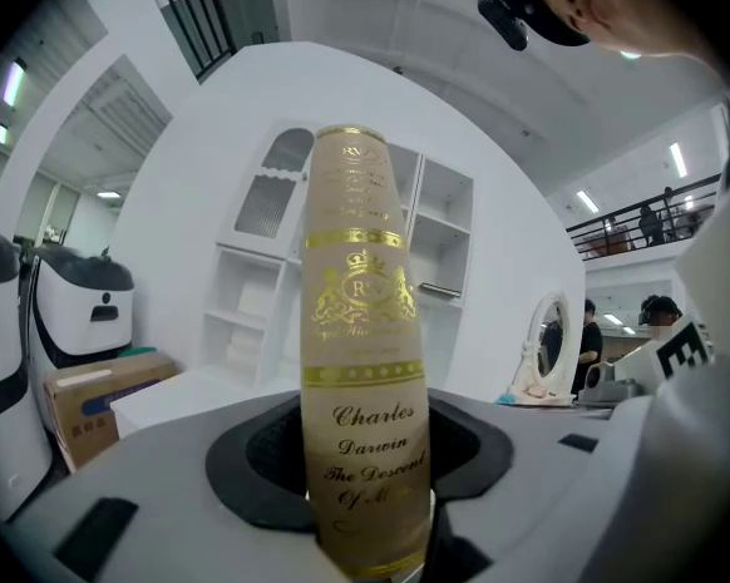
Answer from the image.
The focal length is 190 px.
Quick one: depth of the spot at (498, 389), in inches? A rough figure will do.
I'd estimate 38 in.
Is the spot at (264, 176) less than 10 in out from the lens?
no
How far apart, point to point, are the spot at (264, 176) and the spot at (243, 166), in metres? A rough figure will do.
approx 0.38 m
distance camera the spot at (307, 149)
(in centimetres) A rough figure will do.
The depth is 66 cm.
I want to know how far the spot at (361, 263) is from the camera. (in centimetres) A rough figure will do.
Maybe 8 cm.
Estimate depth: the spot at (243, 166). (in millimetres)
The spot at (243, 166) sits about 805 mm away.
